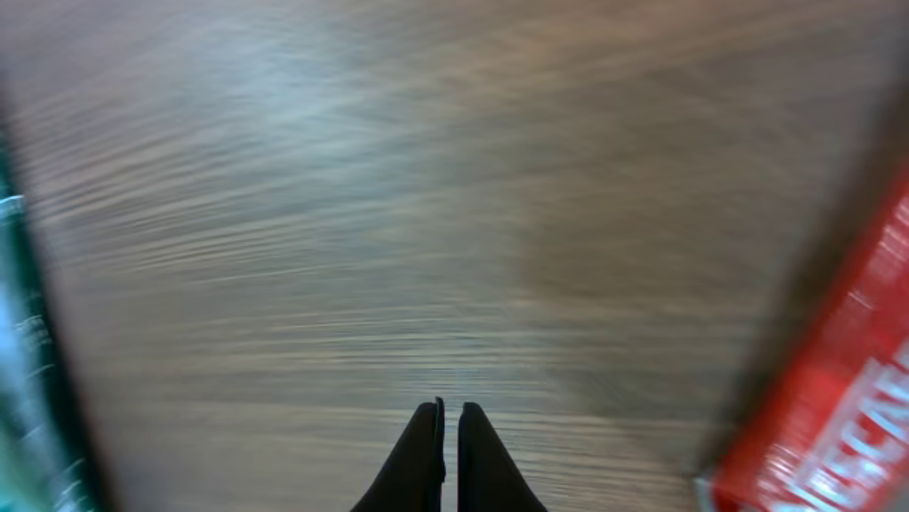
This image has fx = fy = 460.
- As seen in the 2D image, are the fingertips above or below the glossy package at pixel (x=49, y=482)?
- Above.
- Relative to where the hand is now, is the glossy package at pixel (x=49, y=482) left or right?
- Left.
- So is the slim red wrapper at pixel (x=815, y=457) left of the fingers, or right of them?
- Right.
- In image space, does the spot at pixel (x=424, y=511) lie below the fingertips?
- Yes.
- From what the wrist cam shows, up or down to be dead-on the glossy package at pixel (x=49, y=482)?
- Down.
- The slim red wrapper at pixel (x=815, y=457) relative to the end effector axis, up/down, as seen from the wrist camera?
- 0.9 cm down.
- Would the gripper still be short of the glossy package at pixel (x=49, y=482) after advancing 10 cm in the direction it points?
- No.
